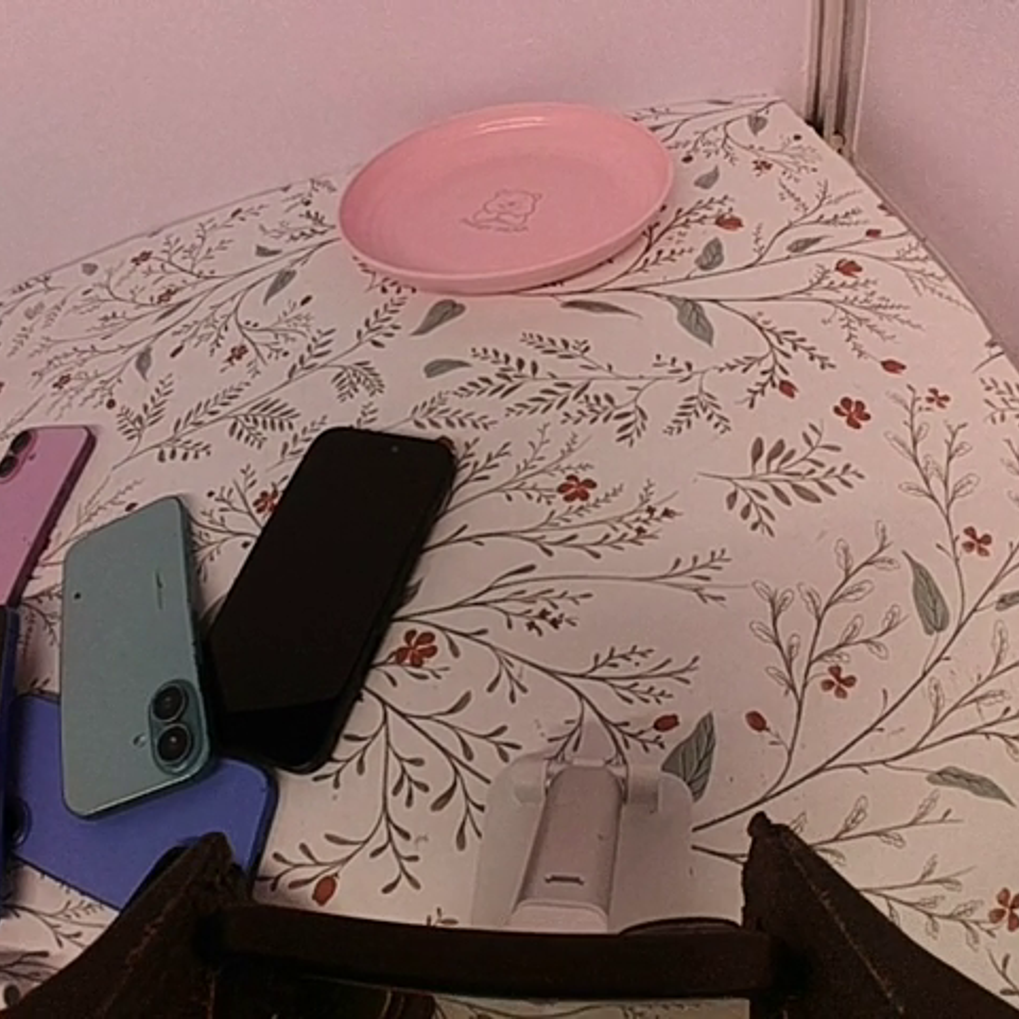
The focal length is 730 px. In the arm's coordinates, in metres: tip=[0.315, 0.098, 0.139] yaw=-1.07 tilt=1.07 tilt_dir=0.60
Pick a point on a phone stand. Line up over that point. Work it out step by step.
Phone stand: pixel (586, 843)
Where the gripper would land: (551, 903)
Error right in the picture ≈ 0.008 m
Error up in the picture ≈ 0.016 m
Picture right, in the arm's axes = (cos(yaw), sin(yaw)) = (cos(-1.07), sin(-1.07)) = (0.480, -0.877)
Picture up, in the arm's axes = (-sin(yaw), cos(yaw)) = (0.877, 0.480)
Move = error right × picture right + error up × picture up = 0.008 × (0.480, -0.877) + 0.016 × (0.877, 0.480) = (0.018, 0.001) m
Goal = tip + move = (0.315, 0.098) + (0.018, 0.001) = (0.333, 0.099) m
Length of the move = √(0.018² + 0.001²) = 0.018 m
Lined up before moving (within 0.02 m)? 0.018 < 0.02, so yes
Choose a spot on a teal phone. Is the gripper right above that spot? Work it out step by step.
Teal phone: pixel (134, 722)
Where the gripper would land: (551, 903)
Error right in the picture ≈ -0.160 m
Error up in the picture ≈ 0.066 m
Picture right, in the arm's axes = (cos(yaw), sin(yaw)) = (cos(-1.07), sin(-1.07)) = (0.480, -0.877)
Picture up, in the arm's axes = (-sin(yaw), cos(yaw)) = (0.877, 0.480)
Move = error right × picture right + error up × picture up = -0.160 × (0.480, -0.877) + 0.066 × (0.877, 0.480) = (-0.019, 0.172) m
Goal = tip + move = (0.315, 0.098) + (-0.019, 0.172) = (0.296, 0.270) m
Length of the move = √((-0.019)² + 0.172²) = 0.173 m
Lined up (within 0.02 m)? 0.173 ≥ 0.02, so no
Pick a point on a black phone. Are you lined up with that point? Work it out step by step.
Black phone: pixel (304, 616)
Where the gripper would land: (551, 903)
Error right in the picture ≈ -0.096 m
Error up in the picture ≈ 0.112 m
Picture right, in the arm's axes = (cos(yaw), sin(yaw)) = (cos(-1.07), sin(-1.07)) = (0.480, -0.877)
Picture up, in the arm's axes = (-sin(yaw), cos(yaw)) = (0.877, 0.480)
Move = error right × picture right + error up × picture up = -0.096 × (0.480, -0.877) + 0.112 × (0.877, 0.480) = (0.052, 0.138) m
Goal = tip + move = (0.315, 0.098) + (0.052, 0.138) = (0.367, 0.236) m
Length of the move = √(0.052² + 0.138²) = 0.147 m
Lined up (within 0.02 m)? 0.147 ≥ 0.02, so no
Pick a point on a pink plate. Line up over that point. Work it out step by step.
Pink plate: pixel (497, 200)
Where the gripper would land: (551, 903)
Error right in the picture ≈ -0.014 m
Error up in the picture ≈ 0.378 m
Picture right, in the arm's axes = (cos(yaw), sin(yaw)) = (cos(-1.07), sin(-1.07)) = (0.480, -0.877)
Picture up, in the arm's axes = (-sin(yaw), cos(yaw)) = (0.877, 0.480)
Move = error right × picture right + error up × picture up = -0.014 × (0.480, -0.877) + 0.378 × (0.877, 0.480) = (0.325, 0.194) m
Goal = tip + move = (0.315, 0.098) + (0.325, 0.194) = (0.640, 0.292) m
Length of the move = √(0.325² + 0.194²) = 0.378 m
Lined up before moving (within 0.02 m)? 0.378 ≥ 0.02, so no
